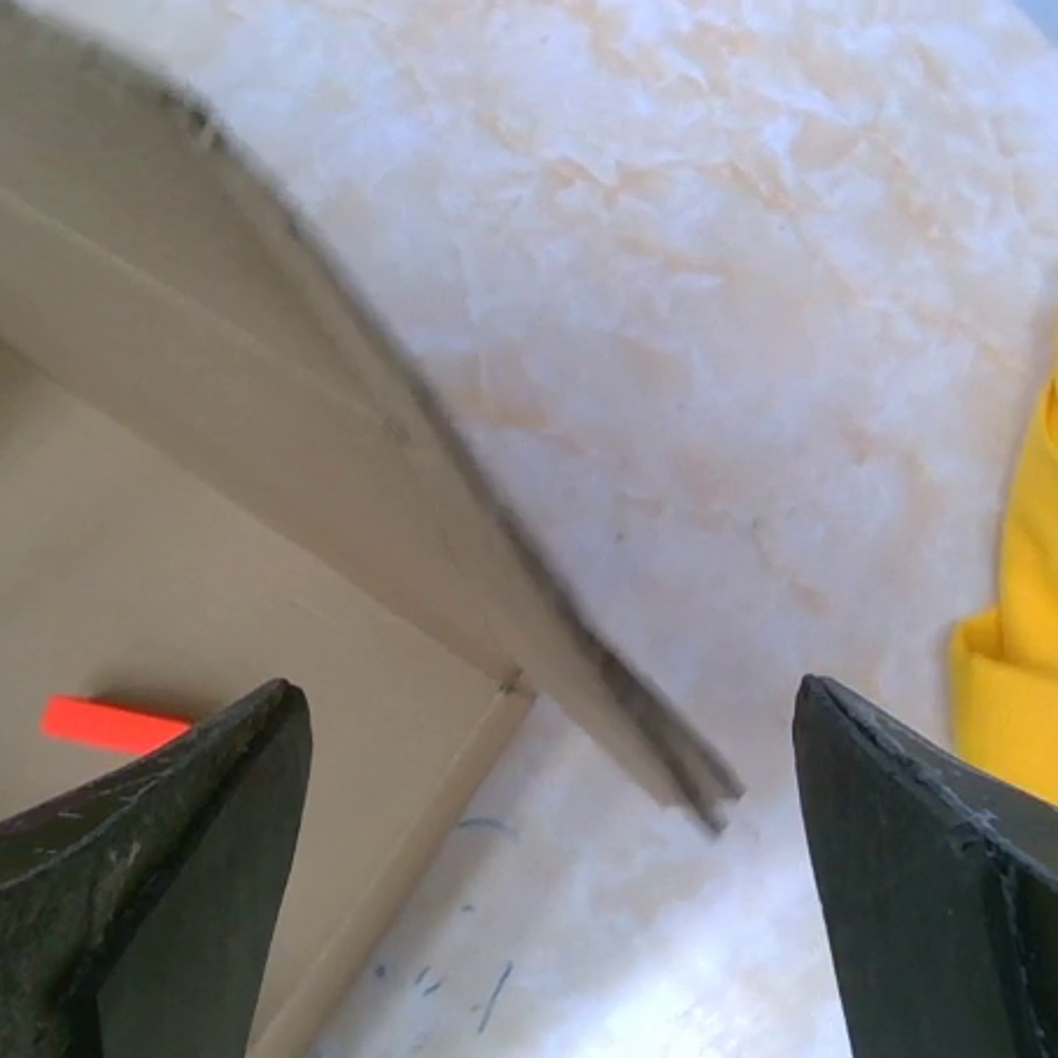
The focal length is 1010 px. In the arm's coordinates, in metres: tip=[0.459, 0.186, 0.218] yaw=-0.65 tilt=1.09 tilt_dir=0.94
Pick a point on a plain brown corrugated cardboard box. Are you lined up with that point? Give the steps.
Plain brown corrugated cardboard box: pixel (80, 467)
Going straight down, the gripper lands at: (582, 752)
Offset right in the picture ≈ -0.186 m
Offset up in the picture ≈ 0.102 m
Picture right, in the arm's axes = (cos(yaw), sin(yaw)) = (cos(-0.65), sin(-0.65)) = (0.796, -0.605)
Picture up, in the arm's axes = (-sin(yaw), cos(yaw)) = (0.605, 0.796)
Move = offset right × picture right + offset up × picture up = -0.186 × (0.796, -0.605) + 0.102 × (0.605, 0.796) = (-0.086, 0.194) m
Goal = tip + move = (0.459, 0.186) + (-0.086, 0.194) = (0.373, 0.380) m
Length of the move = √((-0.086)² + 0.194²) = 0.212 m
Lined up (within 0.02 m)? 0.212 ≥ 0.02, so no
